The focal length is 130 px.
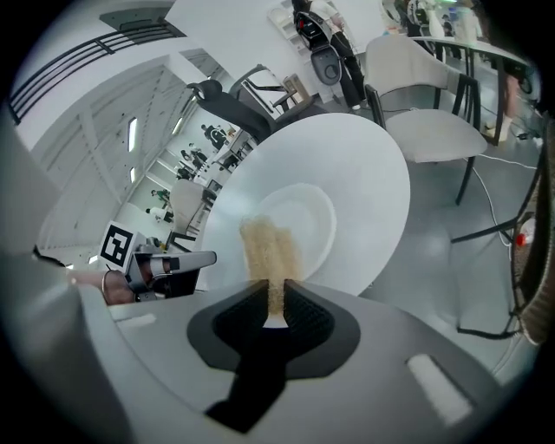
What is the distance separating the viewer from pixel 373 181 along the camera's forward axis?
0.13 meters

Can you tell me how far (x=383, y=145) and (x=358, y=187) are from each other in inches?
3.33

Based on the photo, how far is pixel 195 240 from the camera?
983mm

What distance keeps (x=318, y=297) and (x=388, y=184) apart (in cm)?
14.2

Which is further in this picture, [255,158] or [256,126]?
[256,126]

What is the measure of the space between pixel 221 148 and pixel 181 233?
5.126ft

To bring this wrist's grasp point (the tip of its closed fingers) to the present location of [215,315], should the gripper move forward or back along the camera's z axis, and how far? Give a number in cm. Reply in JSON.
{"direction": "back", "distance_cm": 5.0}

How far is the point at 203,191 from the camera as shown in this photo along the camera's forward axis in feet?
2.45

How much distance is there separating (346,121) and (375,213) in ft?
0.70

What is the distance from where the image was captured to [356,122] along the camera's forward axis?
0.19m

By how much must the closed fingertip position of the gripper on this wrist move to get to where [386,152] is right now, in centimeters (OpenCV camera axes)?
(15.4, -14.3, 3.1)

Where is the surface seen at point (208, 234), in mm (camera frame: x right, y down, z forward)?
(-204, 47, 359)

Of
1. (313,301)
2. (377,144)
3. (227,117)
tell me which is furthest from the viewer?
(227,117)

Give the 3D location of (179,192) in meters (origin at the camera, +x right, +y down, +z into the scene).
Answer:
(-0.752, -0.195, 0.862)

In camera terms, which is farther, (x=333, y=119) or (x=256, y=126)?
(x=256, y=126)

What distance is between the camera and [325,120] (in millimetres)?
254

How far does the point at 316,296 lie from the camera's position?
0.07 m

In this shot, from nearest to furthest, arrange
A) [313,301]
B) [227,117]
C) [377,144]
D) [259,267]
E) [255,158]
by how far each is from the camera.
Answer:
[313,301] → [259,267] → [377,144] → [255,158] → [227,117]

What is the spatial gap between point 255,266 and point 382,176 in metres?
0.17

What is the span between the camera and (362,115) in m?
1.13

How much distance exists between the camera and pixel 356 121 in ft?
0.64

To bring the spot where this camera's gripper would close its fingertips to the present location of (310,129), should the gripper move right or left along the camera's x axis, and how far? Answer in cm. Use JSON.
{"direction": "right", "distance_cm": 8.3}

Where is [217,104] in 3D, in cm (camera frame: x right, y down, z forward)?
(-35.7, -66.8, 58.7)

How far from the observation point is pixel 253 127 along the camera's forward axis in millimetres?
687

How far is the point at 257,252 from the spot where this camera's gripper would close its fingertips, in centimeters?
2.7

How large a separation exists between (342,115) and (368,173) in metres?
0.19
